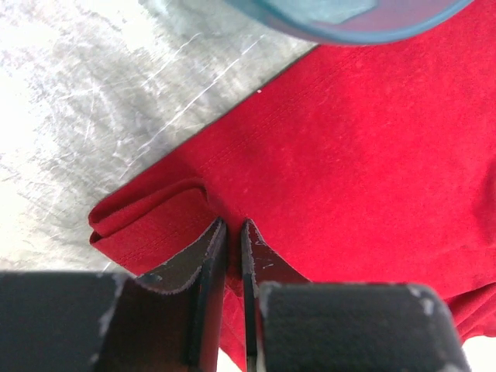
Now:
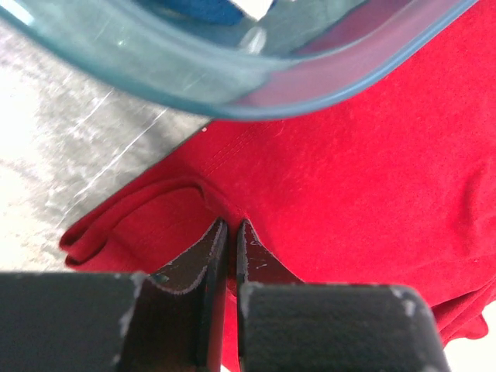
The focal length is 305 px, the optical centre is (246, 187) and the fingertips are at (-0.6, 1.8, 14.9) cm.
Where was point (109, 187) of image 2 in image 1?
[169, 142]
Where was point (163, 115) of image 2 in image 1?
[222, 76]
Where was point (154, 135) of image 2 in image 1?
[213, 94]
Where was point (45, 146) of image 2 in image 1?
[119, 97]
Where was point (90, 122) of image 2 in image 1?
[159, 76]
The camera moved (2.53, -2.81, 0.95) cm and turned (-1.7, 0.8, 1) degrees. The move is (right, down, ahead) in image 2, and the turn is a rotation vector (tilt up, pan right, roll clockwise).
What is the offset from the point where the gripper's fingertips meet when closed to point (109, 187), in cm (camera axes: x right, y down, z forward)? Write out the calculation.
Same point in image 1: (169, 142)
Lens distortion: small
Without the rotation = (169, 142) rotated by (1.7, -0.8, -1) degrees = (163, 134)
Parallax in x = 163 - 109 = 54 px
Pixels from centre = 163 - 246 = -83 px
Depth = (focal length * move right - pixels from centre * move ahead) / parallax = (305 * 2.53 - (-83) * 0.95) / 54 = (771.65 - (-78.85)) / 54 = 850.5 / 54 = 15.8 cm
Right of the camera = (x - centre x) * depth / focal length = (109 - 246) * 15.8 / 305 = -7.1 cm
Down from the camera = (y - centre y) * depth / focal length = (187 - 187) * 15.8 / 305 = 0.0 cm
From the fingertips = (right, down, depth) - fingertips = (-7.1, 0.0, 15.8) - (-0.6, 1.8, 14.9) = (-6.5, -1.8, 0.9) cm
Between the fingers? no
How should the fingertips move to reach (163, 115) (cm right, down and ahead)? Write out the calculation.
Same point in image 1: (222, 76)
Lens distortion: small
Without the rotation = (222, 76) rotated by (1.7, -0.8, -1) degrees = (215, 66)
Parallax in x = 215 - 163 = 52 px
Pixels from centre = 215 - 246 = -31 px
Depth = (focal length * move right - pixels from centre * move ahead) / parallax = (305 * 2.53 - (-31) * 0.95) / 52 = (771.65 - (-29.45)) / 52 = 801.1 / 52 = 15.4 cm
Right of the camera = (x - centre x) * depth / focal length = (163 - 246) * 15.4 / 305 = -4.2 cm
Down from the camera = (y - centre y) * depth / focal length = (115 - 187) * 15.4 / 305 = -3.6 cm
From the fingertips = (right, down, depth) - fingertips = (-4.2, -3.6, 15.4) - (-0.6, 1.8, 14.9) = (-3.6, -5.4, 0.5) cm
Between the fingers? no
